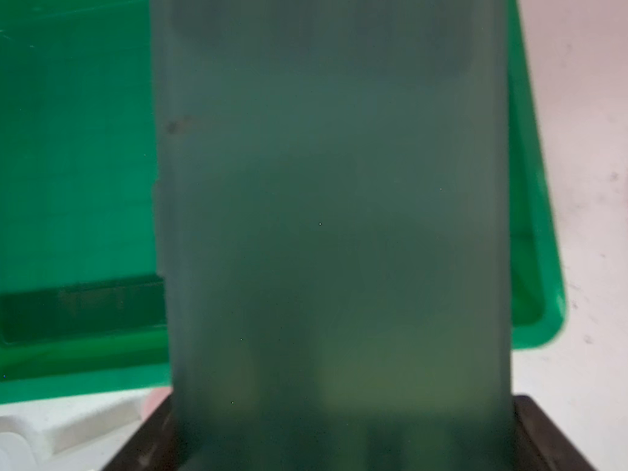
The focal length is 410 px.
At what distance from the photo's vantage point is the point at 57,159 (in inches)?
11.93

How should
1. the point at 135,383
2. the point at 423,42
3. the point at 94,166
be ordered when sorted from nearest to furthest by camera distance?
the point at 423,42 → the point at 135,383 → the point at 94,166

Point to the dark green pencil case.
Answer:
[336, 170]

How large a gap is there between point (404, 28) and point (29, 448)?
357 millimetres

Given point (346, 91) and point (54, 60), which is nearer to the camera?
point (346, 91)

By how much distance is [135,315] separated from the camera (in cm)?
29.5

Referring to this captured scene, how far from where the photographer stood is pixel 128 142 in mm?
294

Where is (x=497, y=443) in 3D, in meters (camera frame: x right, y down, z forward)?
(0.031, 0.032, 0.069)

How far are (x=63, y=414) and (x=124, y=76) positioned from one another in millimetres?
216

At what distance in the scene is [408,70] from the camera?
6.5 cm

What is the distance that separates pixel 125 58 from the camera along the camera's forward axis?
0.965ft

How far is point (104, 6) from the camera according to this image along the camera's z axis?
295 millimetres

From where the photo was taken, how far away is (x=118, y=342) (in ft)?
0.911

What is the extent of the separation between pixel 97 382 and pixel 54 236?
0.117 meters

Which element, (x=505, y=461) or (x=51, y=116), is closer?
(x=505, y=461)

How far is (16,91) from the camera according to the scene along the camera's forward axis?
308 mm

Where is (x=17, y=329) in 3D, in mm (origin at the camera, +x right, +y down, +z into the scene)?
(-198, 56, 311)

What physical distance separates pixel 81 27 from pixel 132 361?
220 millimetres
